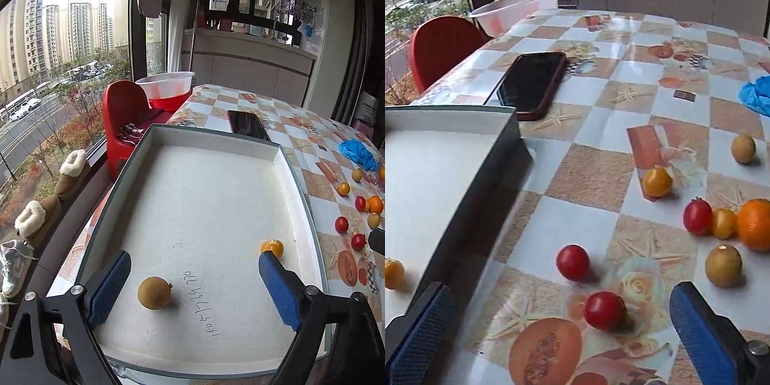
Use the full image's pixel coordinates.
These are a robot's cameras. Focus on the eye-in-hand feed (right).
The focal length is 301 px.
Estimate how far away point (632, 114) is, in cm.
29.7
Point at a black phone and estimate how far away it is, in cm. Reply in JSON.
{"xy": [534, 84], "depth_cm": 34.6}
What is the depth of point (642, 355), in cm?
15.7
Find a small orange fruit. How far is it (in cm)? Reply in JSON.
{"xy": [390, 273], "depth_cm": 18.5}
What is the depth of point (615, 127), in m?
0.288
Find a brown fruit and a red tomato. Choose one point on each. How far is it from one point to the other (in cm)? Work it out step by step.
Brown fruit: pixel (723, 265), depth ≈ 16.2 cm
Red tomato: pixel (604, 310), depth ≈ 15.9 cm
Gap across the image ≈ 7.8 cm
Depth gap = 16.2 - 15.9 = 0.3 cm
Straight-line distance = √(gap across the image² + depth gap²) = √(7.8² + 0.3²) = 7.8 cm
